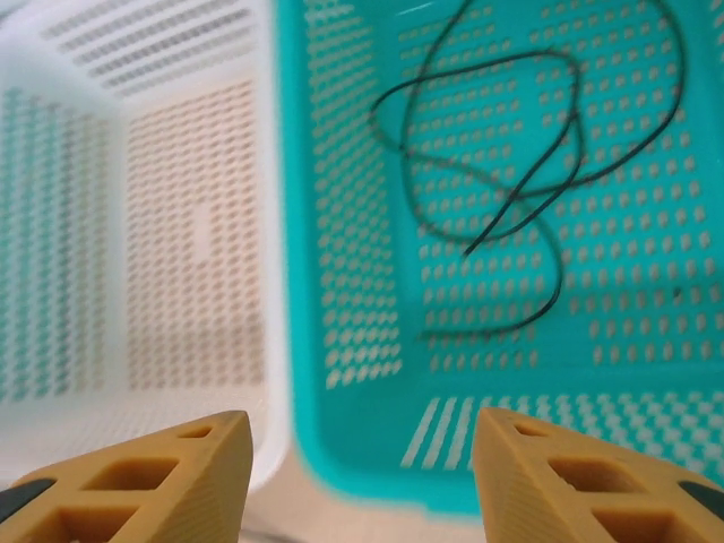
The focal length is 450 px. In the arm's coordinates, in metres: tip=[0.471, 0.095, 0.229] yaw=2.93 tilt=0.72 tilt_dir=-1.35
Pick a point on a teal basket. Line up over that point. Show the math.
Teal basket: pixel (622, 364)
Going straight down, the gripper lands at: (476, 373)
Gap right in the picture ≈ 0.083 m
Gap up in the picture ≈ 0.008 m
Picture right, in the arm's axes = (cos(yaw), sin(yaw)) = (cos(2.93), sin(2.93)) = (-0.978, 0.210)
Picture up, in the arm's axes = (-sin(yaw), cos(yaw)) = (-0.210, -0.978)
Move = gap right * picture right + gap up * picture up = 0.083 * (-0.978, 0.210) + 0.008 * (-0.210, -0.978) = (-0.083, 0.010) m
New position = tip + move = (0.471, 0.095) + (-0.083, 0.010) = (0.388, 0.105) m
Distance to move = sqrt((-0.083)^2 + 0.010^2) = 0.084 m
Lined up already (within 0.02 m)? 0.084 >= 0.02, so no
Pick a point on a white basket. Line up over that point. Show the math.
White basket: pixel (144, 321)
Going straight down, the gripper lands at: (476, 373)
Gap right in the picture ≈ -0.282 m
Gap up in the picture ≈ 0.038 m
Picture right, in the arm's axes = (cos(yaw), sin(yaw)) = (cos(2.93), sin(2.93)) = (-0.978, 0.210)
Picture up, in the arm's axes = (-sin(yaw), cos(yaw)) = (-0.210, -0.978)
Move = gap right * picture right + gap up * picture up = -0.282 * (-0.978, 0.210) + 0.038 * (-0.210, -0.978) = (0.268, -0.096) m
New position = tip + move = (0.471, 0.095) + (0.268, -0.096) = (0.739, -0.001) m
Distance to move = sqrt(0.268^2 + (-0.096)^2) = 0.285 m
Lined up already (within 0.02 m)? 0.285 >= 0.02, so no
